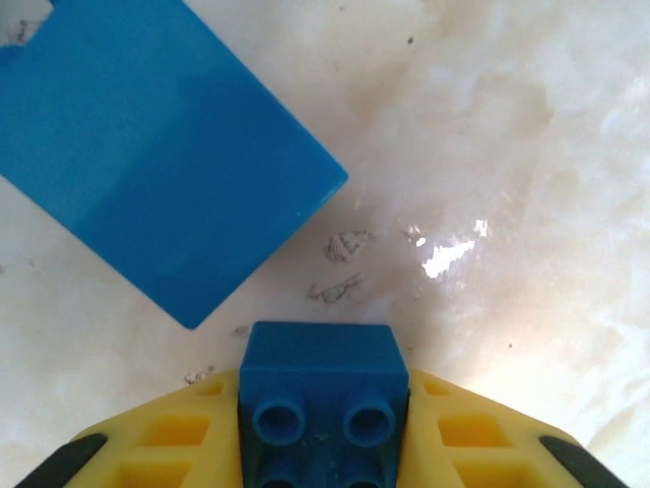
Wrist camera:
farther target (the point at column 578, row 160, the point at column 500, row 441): The point at column 578, row 160
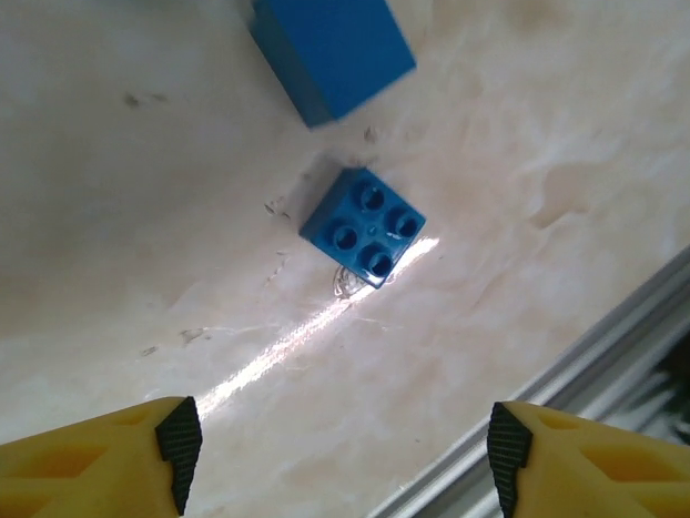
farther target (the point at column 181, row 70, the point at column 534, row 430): The point at column 181, row 70
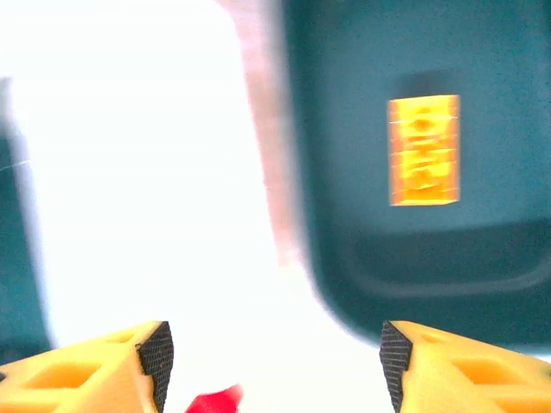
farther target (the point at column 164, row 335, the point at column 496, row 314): The point at column 496, row 314
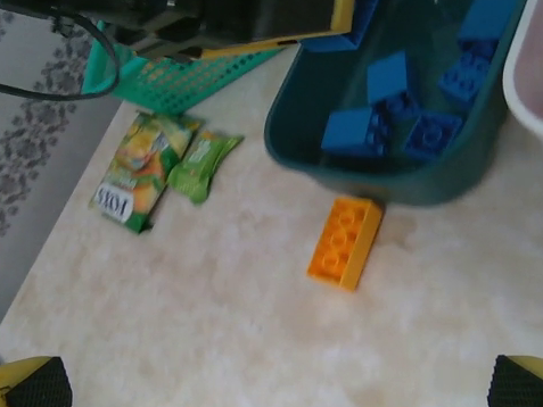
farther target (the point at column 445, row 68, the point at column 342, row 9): The point at column 445, row 68
